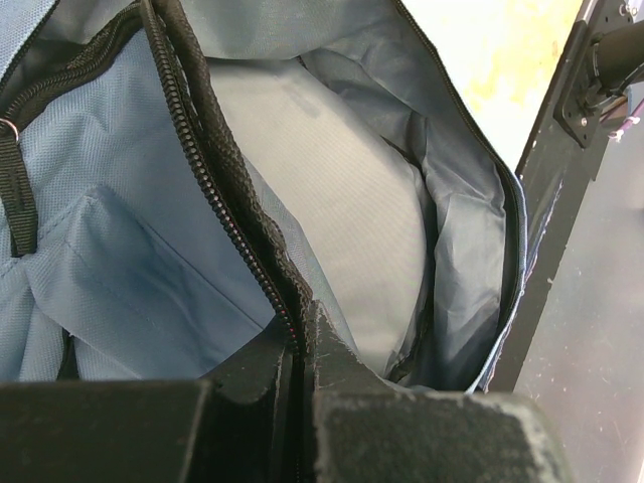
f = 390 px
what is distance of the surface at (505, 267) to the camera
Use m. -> 0.263
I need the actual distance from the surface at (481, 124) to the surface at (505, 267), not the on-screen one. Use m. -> 0.173
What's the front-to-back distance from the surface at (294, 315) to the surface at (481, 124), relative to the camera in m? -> 0.264
